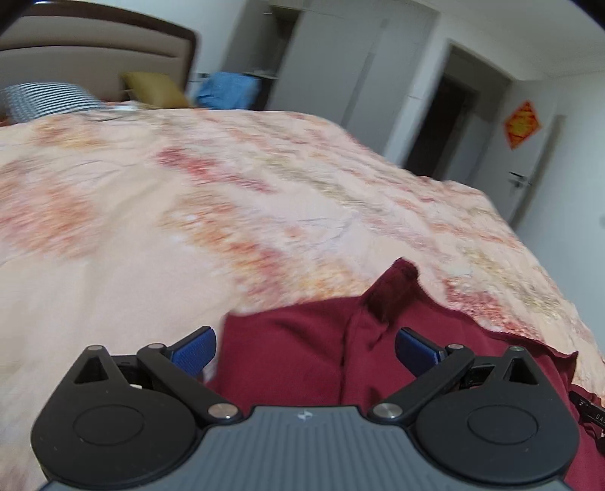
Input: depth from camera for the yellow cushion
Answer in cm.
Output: 117.4
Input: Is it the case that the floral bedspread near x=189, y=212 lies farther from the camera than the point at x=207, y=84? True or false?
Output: false
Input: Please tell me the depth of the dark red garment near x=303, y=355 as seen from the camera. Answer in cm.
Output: 16.8
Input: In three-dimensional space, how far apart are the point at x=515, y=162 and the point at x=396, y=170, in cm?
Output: 156.6
